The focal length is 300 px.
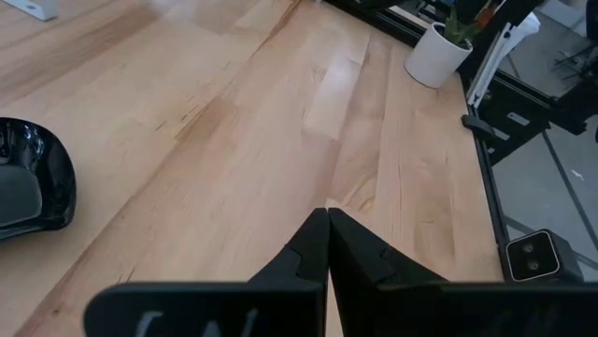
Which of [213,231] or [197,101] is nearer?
[213,231]

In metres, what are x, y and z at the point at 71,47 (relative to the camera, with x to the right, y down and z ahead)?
(-0.214, -0.115, 0.278)

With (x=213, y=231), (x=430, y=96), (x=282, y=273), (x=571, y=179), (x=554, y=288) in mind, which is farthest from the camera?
(x=571, y=179)

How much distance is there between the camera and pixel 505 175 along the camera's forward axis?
213.1 centimetres

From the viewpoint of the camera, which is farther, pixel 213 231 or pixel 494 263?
pixel 494 263

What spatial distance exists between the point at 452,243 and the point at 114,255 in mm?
290

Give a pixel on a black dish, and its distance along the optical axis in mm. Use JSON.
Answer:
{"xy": [27, 187], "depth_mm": 190}

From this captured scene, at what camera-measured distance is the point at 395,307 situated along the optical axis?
0.162 ft

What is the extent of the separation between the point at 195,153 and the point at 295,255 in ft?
0.688

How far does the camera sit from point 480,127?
45.9 cm

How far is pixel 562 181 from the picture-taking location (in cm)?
239.0

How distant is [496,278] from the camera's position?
0.292 metres

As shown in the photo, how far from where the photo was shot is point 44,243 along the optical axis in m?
0.179

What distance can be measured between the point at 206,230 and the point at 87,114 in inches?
5.45

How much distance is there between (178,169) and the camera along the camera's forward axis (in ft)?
0.790

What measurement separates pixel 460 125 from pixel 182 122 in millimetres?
395

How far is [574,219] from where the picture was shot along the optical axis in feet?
6.881

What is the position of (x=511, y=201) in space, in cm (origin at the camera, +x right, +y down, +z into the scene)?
(137.4, 19.5, 196.1)
